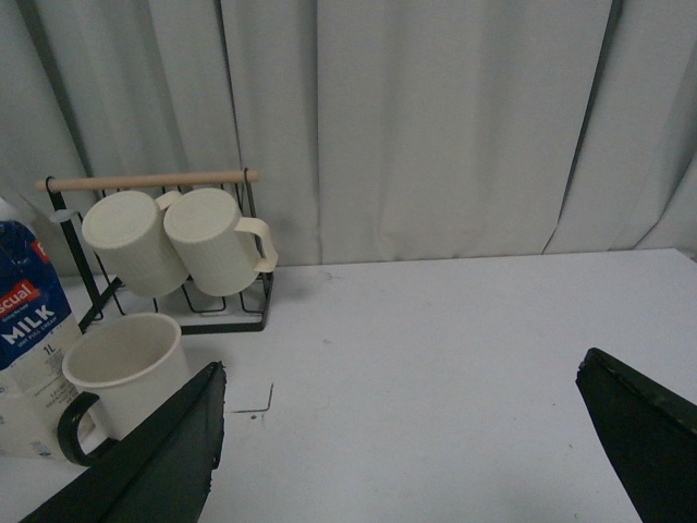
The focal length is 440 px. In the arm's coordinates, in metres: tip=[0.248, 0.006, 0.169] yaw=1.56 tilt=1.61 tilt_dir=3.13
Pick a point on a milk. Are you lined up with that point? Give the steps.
Milk: at (27, 328)
Going straight down, the gripper lands: below the picture
Error right in the picture ≈ -0.260 m
Error up in the picture ≈ 0.189 m
Picture right, in the arm's axes = (cos(yaw), sin(yaw)) = (cos(1.56), sin(1.56)) = (0.011, 1.000)
Picture up, in the arm's axes = (-sin(yaw), cos(yaw)) = (-1.000, 0.011)
Move = error right · picture right + error up · picture up = -0.260 · (0.011, 1.000) + 0.189 · (-1.000, 0.011) = (-0.192, -0.258) m
Target = tip + move = (0.248, 0.006) + (-0.192, -0.258) = (0.056, -0.252) m
Distance to move = √((-0.192)² + (-0.258)²) = 0.322 m
Lined up (within 0.02 m)? 0.322 ≥ 0.02, so no
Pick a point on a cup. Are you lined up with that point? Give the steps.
Cup: at (121, 365)
Going straight down, the gripper lands: below the picture
Error right in the picture ≈ -0.236 m
Error up in the picture ≈ 0.243 m
Picture right, in the arm's axes = (cos(yaw), sin(yaw)) = (cos(1.56), sin(1.56)) = (0.011, 1.000)
Picture up, in the arm's axes = (-sin(yaw), cos(yaw)) = (-1.000, 0.011)
Move = error right · picture right + error up · picture up = -0.236 · (0.011, 1.000) + 0.243 · (-1.000, 0.011) = (-0.246, -0.233) m
Target = tip + move = (0.248, 0.006) + (-0.246, -0.233) = (0.002, -0.227) m
Distance to move = √((-0.246)² + (-0.233)²) = 0.339 m
Lined up (within 0.02 m)? 0.339 ≥ 0.02, so no
